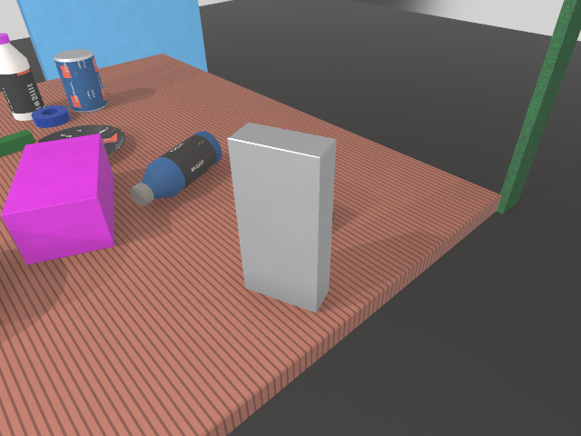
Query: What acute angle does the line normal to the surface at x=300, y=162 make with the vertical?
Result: 90 deg
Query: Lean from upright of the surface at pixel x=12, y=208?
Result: 89 deg
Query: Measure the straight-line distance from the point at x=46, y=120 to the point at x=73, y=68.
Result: 11.3 cm
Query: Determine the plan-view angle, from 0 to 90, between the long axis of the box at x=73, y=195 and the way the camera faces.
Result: 18 deg
